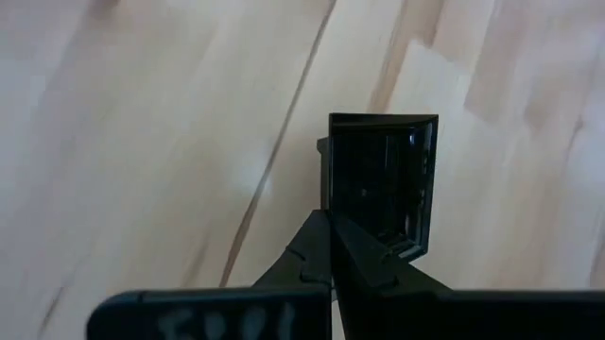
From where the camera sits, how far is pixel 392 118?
0.388ft

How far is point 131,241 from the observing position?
11.5 centimetres

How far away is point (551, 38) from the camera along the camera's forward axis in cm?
18.7

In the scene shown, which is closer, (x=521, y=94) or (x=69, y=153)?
(x=69, y=153)

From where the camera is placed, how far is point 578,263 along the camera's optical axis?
7.62 inches

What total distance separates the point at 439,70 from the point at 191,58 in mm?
122

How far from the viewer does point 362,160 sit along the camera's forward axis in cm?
12.4

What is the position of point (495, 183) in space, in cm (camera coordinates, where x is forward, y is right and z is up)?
(17.2, 10.8, -0.6)

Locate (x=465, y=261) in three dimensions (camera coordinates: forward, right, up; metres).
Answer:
(0.165, 0.087, -0.048)

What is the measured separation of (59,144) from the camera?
0.354ft

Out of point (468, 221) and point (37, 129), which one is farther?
point (468, 221)

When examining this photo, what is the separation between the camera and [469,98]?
0.166 metres

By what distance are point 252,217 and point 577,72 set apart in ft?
0.732

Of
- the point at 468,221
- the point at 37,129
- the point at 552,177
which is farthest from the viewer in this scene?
the point at 552,177

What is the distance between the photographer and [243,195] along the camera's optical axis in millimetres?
128

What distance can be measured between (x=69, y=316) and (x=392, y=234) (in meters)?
0.127

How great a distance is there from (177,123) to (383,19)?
0.109 m

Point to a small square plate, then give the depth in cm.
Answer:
(382, 184), 12.9 cm
